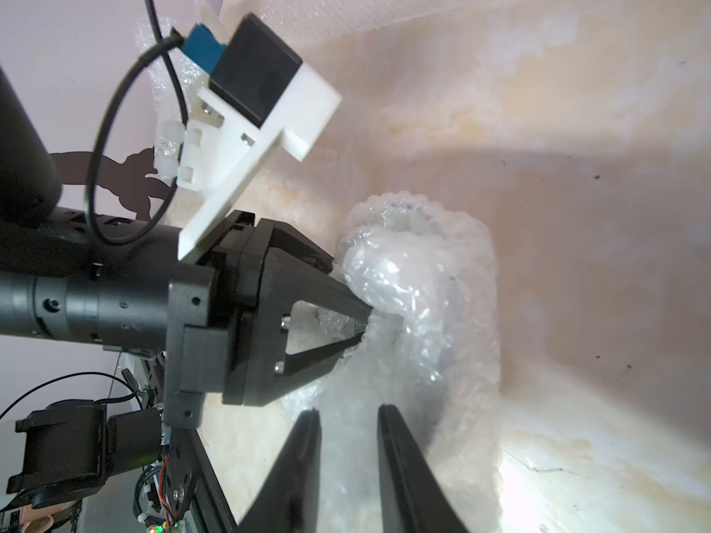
1. how far pixel (161, 283) from pixel (205, 282)
A) 0.06 m
B) 0.04 m
B
2. How far away does pixel (410, 112) sit from the point where this was shot?
A) 0.22 m
B) 0.38 m
A
3. Which is closest to the camera between pixel (582, 62) and pixel (192, 172)?
A) pixel (582, 62)
B) pixel (192, 172)
B
4. Quick one: depth of pixel (650, 35)?
A) 0.14 m
B) 0.07 m
A
5. Which sits in front relative to the camera, pixel (205, 282) or pixel (161, 283)?
A) pixel (205, 282)
B) pixel (161, 283)
A
6. What distance separates pixel (703, 143) from the camera?
A) 0.12 m
B) 0.21 m
A
